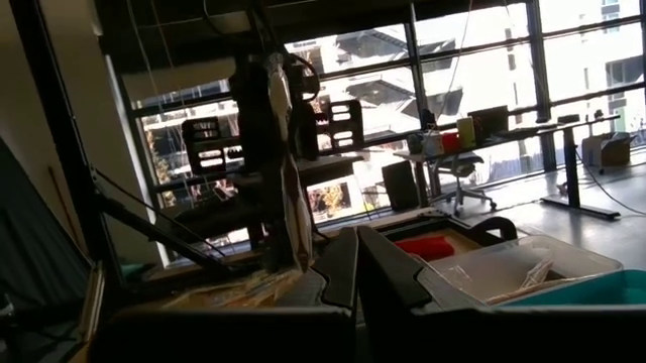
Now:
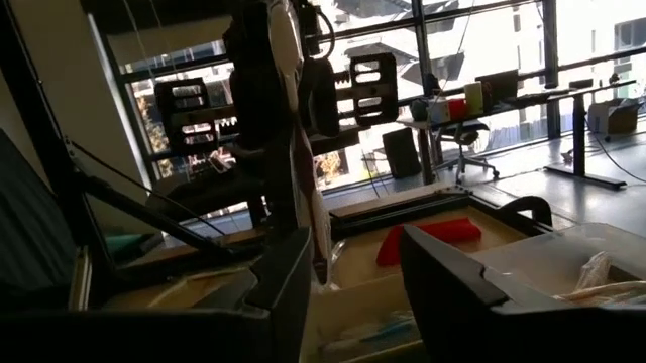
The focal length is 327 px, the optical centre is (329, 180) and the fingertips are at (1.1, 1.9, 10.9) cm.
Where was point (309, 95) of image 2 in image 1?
[296, 130]
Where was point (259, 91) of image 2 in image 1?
[259, 126]
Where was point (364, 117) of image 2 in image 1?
[339, 146]
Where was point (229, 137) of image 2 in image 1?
[235, 161]
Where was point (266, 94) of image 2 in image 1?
[262, 129]
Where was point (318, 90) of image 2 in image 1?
[303, 126]
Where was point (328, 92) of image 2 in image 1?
[310, 128]
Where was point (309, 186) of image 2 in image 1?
[295, 195]
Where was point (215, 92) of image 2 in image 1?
[222, 126]
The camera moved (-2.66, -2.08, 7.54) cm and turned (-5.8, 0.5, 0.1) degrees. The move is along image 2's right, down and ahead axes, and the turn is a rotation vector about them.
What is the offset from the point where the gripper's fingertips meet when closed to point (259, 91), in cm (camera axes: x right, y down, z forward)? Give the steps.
In image 1: (259, 126)
Lens distortion: small
Corrected for the turn = (259, 126) rotated by (5.8, -0.5, -0.1) degrees = (254, 91)
Parallax in x = 254 − 259 = -5 px, too small to triangulate
Depth by eye ≈ 22.3 cm
Right of the camera = (x − centre x) × depth / focal length = (259 − 329) × 22.3 / 327 = -4.8 cm
Down from the camera = (y − centre y) × depth / focal length = (91 − 180) × 22.3 / 327 = -6.1 cm
Offset = (right, down, depth) − fingertips = (-4.8, -6.1, 22.3) − (1.1, 1.9, 10.9) = (-5.9, -8.0, 11.4) cm
Between the fingers? no
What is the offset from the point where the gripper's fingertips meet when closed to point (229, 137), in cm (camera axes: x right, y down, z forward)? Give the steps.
In image 1: (235, 161)
Lens distortion: small, but the point shifts too little to triangulate reliably
Depth by eye ≈ 24.7 cm
Right of the camera = (x − centre x) × depth / focal length = (229 − 329) × 24.7 / 327 = -7.6 cm
Down from the camera = (y − centre y) × depth / focal length = (137 − 180) × 24.7 / 327 = -3.2 cm
Offset = (right, down, depth) − fingertips = (-7.6, -3.2, 24.7) − (1.1, 1.9, 10.9) = (-8.7, -5.1, 13.8) cm
Between the fingers? no
